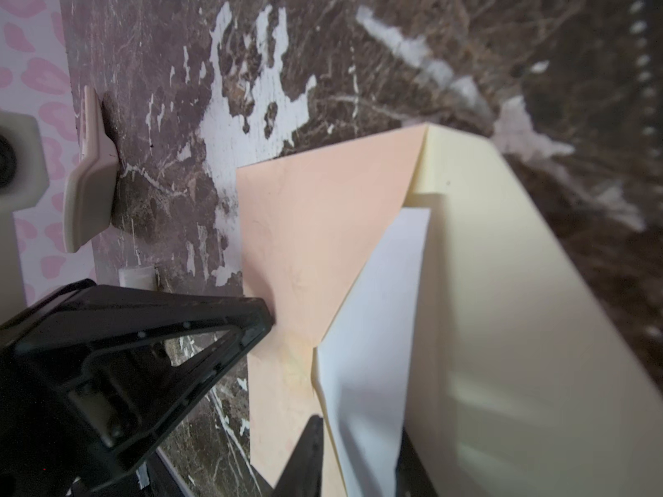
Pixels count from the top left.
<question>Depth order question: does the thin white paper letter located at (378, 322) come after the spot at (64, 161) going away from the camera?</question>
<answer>No</answer>
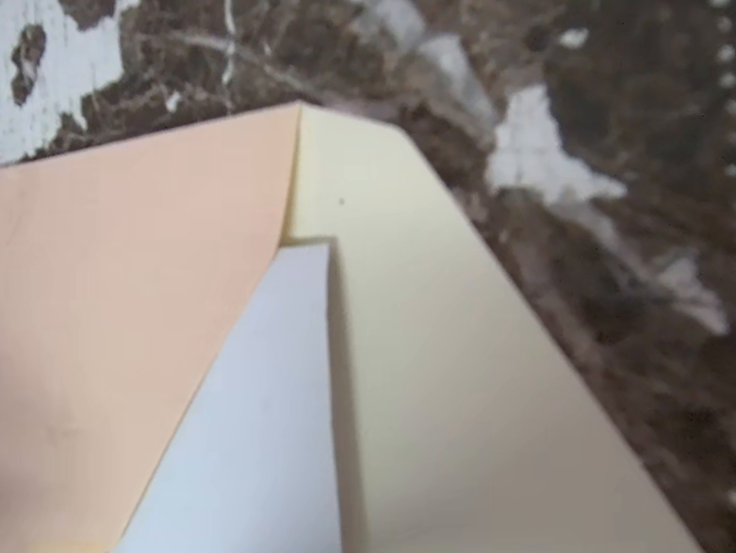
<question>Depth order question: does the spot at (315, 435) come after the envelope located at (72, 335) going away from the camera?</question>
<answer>No</answer>
